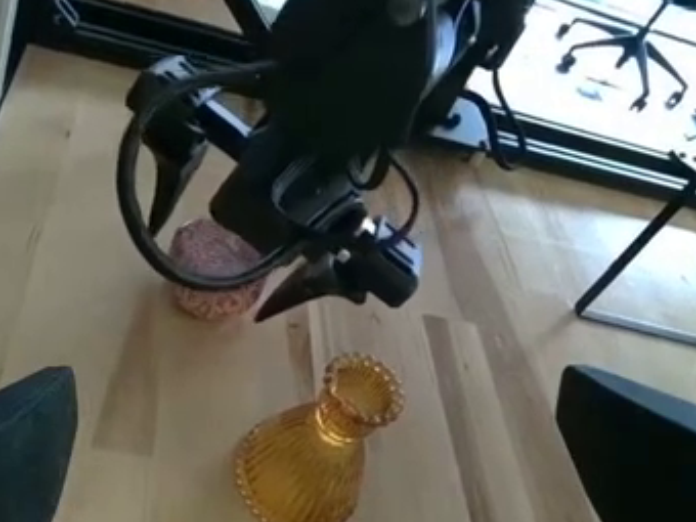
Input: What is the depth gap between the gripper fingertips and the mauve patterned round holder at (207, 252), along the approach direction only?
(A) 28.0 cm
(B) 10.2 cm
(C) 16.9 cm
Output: (A) 28.0 cm
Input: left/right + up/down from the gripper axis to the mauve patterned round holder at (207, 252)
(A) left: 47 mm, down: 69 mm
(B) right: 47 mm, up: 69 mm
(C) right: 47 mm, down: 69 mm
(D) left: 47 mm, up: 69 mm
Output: (A) left: 47 mm, down: 69 mm
